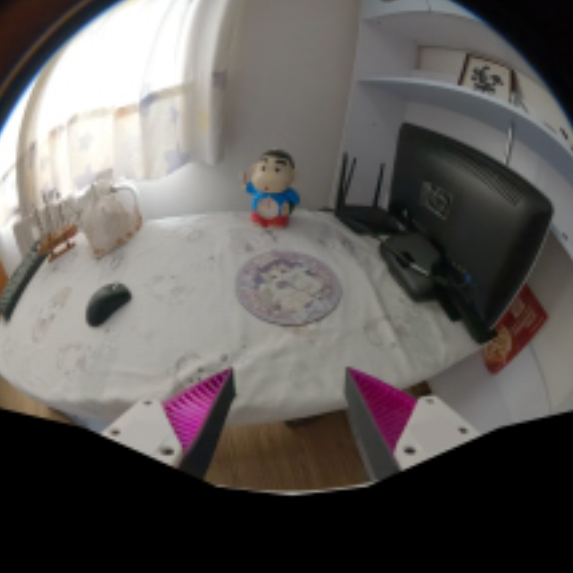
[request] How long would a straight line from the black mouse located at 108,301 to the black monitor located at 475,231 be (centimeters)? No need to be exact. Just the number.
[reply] 75
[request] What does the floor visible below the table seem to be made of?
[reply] Wood or wood-look boards
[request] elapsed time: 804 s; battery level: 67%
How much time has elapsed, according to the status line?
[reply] The elapsed time is 804 s.
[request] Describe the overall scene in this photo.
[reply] A table covered with a pale patterned cloth stands in a bright room beside a curtained window. Various household and computer items are arranged on it, and white shelves are on the right. Two gripper fingers with bright pink inner surfaces reach in from the bottom.
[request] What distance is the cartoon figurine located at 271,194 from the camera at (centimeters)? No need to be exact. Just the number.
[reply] 59
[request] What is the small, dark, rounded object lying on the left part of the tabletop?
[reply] A computer mouse
